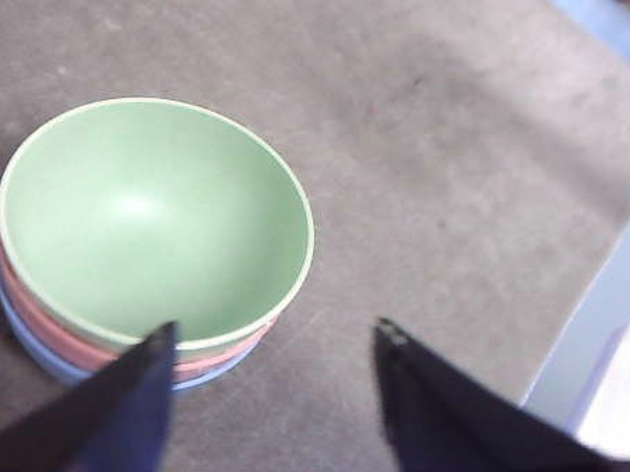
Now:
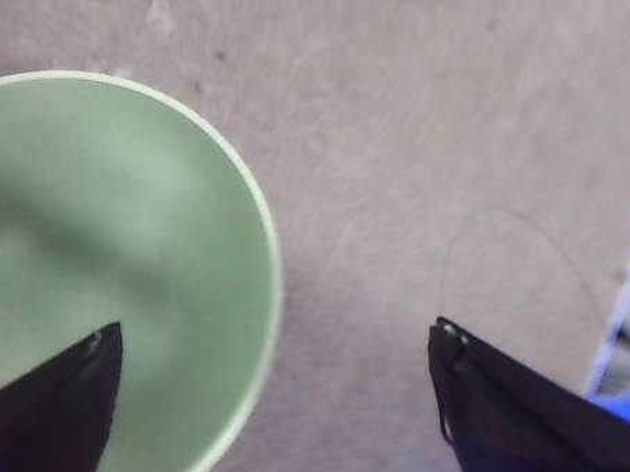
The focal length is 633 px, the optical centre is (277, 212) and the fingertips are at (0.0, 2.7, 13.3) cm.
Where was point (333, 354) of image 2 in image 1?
[288, 394]
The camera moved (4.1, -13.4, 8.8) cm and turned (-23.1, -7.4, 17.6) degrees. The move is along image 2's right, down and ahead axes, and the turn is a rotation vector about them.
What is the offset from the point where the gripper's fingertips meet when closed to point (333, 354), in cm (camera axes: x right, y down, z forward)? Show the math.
Match in image 1: (288, 394)
Lens distortion: small
Without the rotation = (288, 394) rotated by (23.1, 7.4, -17.6) degrees = (384, 114)
Shift in y = 114 - 354 = -240 px
Pixels from centre = 114 - 212 = -98 px
Depth = (focal length × move down - pixels from centre × move ahead) / shift = (633 × (-13.4) - (-98) × 8.8) / (-240) = (-8482.2 - (-862.4)) / (-240) = -7619.8 / (-240) = 31.7 cm
Right of the camera = (x - centre x) × depth / focal length = (333 - 277) × 31.7 / 633 = 2.8 cm
Down from the camera = (y - centre y) × depth / focal length = (354 - 212) × 31.7 / 633 = 7.1 cm
Offset = (right, down, depth) - fingertips = (2.8, 7.1, 31.7) - (0.0, 2.7, 13.3) = (2.8, 4.4, 18.4) cm
Between the fingers? no
